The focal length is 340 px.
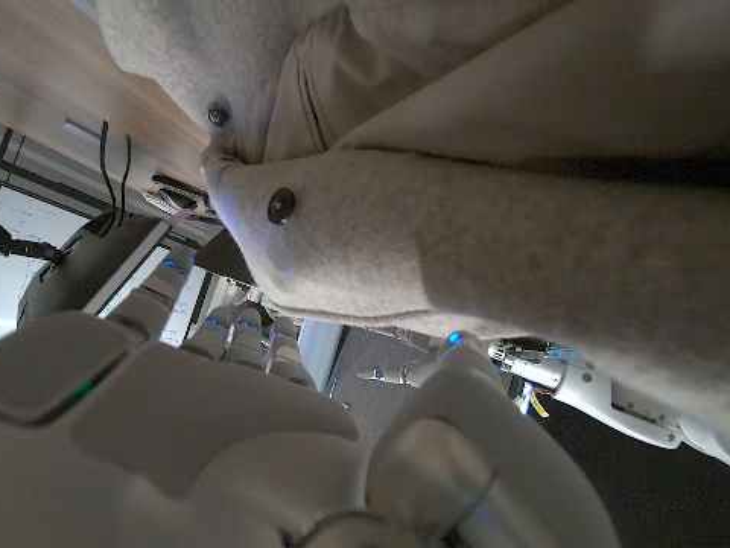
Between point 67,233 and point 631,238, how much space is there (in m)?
2.039

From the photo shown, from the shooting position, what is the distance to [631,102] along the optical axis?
89mm

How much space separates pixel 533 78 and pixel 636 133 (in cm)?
2.7

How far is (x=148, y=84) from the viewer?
33.9 centimetres

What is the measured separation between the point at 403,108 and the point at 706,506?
1.996 meters

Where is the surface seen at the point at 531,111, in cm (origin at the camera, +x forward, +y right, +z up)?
(9.9, 4.3, 4.0)

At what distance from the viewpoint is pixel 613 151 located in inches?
3.73

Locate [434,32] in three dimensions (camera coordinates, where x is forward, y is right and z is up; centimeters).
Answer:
(12.4, 2.3, 7.7)

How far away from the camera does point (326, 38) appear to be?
0.526ft

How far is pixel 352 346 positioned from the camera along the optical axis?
213.0cm

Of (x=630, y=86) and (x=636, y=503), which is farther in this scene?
(x=636, y=503)

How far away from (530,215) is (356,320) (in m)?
0.144

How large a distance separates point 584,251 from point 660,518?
1984 millimetres

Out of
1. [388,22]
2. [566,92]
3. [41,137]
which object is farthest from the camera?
[41,137]

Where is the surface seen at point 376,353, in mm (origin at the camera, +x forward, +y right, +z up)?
(2048, 52, -445)

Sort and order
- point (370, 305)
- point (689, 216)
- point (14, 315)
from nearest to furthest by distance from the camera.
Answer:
point (689, 216), point (370, 305), point (14, 315)

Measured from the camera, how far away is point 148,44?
201 mm

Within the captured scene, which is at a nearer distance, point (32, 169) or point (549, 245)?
point (549, 245)

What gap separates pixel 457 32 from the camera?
0.395 ft

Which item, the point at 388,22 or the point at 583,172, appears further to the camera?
the point at 388,22

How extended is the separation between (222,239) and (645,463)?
184.4 cm

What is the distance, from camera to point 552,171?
0.333 ft

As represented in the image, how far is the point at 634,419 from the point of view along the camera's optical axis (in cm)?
36.4
